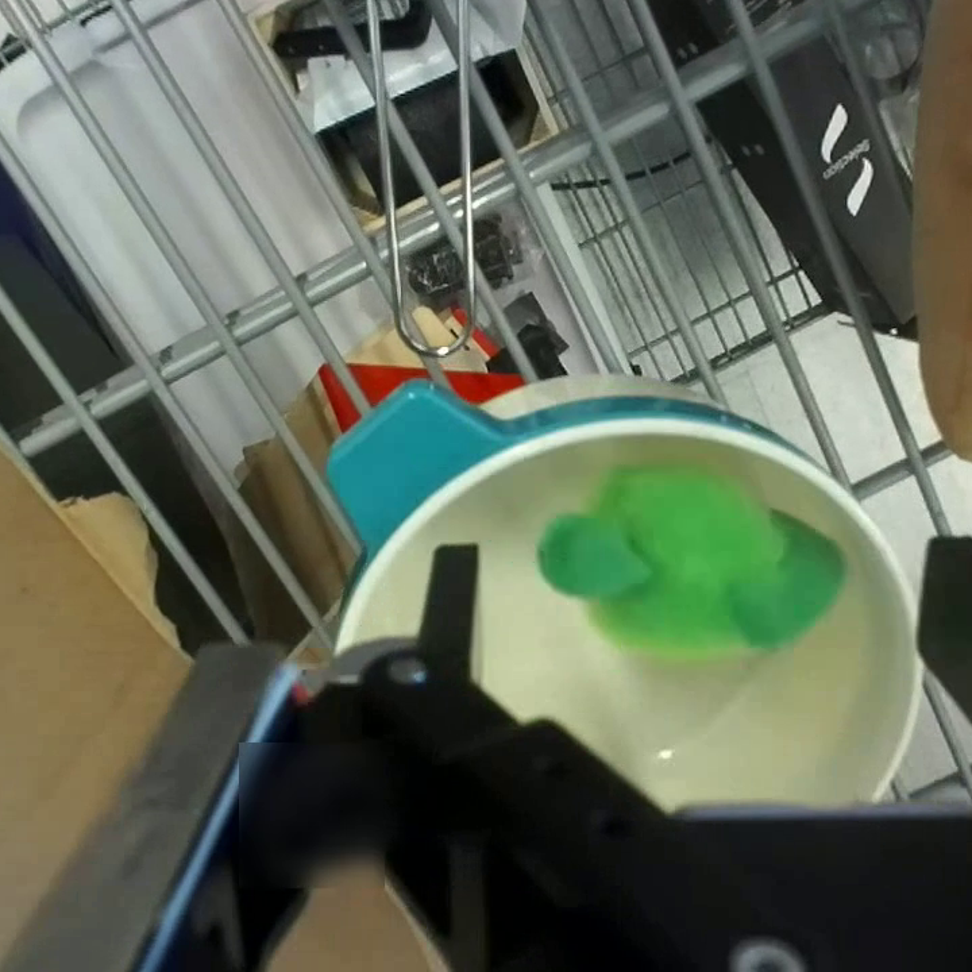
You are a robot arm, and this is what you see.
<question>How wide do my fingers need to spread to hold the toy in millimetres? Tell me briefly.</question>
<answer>54 mm or so.</answer>
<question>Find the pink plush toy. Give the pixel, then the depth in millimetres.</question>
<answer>I don't see the pink plush toy anywhere in the frame.</answer>
